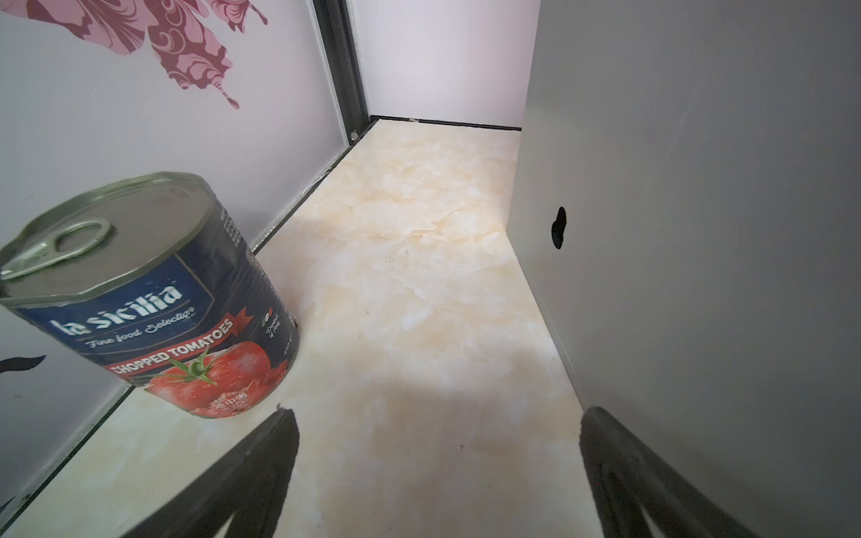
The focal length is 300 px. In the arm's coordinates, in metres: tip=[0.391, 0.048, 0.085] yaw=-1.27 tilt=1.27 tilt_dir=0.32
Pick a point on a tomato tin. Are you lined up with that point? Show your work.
Tomato tin: pixel (132, 273)
Going straight down, the gripper lands at: (440, 486)
Error right in the image ~ -0.105 m
Error up in the image ~ 0.040 m
Image right, in the arm's axes = (cos(yaw), sin(yaw)) = (cos(-1.27), sin(-1.27)) = (0.296, -0.955)
Image up, in the arm's axes = (-sin(yaw), cos(yaw)) = (0.955, 0.296)
Move = error right * image right + error up * image up = -0.105 * (0.296, -0.955) + 0.040 * (0.955, 0.296) = (0.007, 0.112) m
Goal = tip + move = (0.391, 0.048) + (0.007, 0.112) = (0.398, 0.160) m
Length of the move = sqrt(0.007**2 + 0.112**2) = 0.112 m
Lined up (within 0.02 m)? 0.112 >= 0.02, so no
